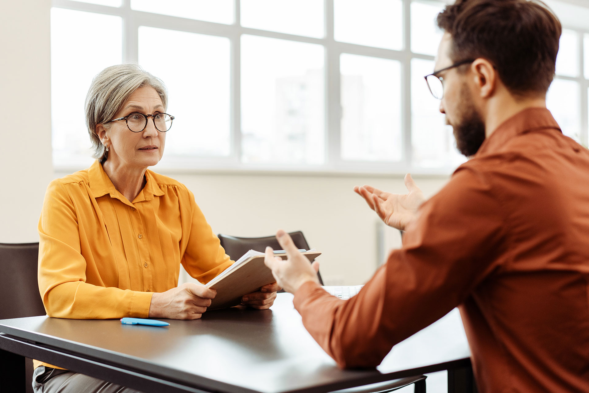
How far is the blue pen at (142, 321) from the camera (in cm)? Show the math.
Opposite edges: (120, 320), (169, 323)
Physical size across the view ~ 11.8 cm
Size in pixels = sqrt((169 - 120)**2 + (323 - 320)**2) = 49 px
Focal length ~ 540 px
Distance from the camera = focal length * physical size / size in pixels = 540 * 11.8 / 49 = 130.0 cm
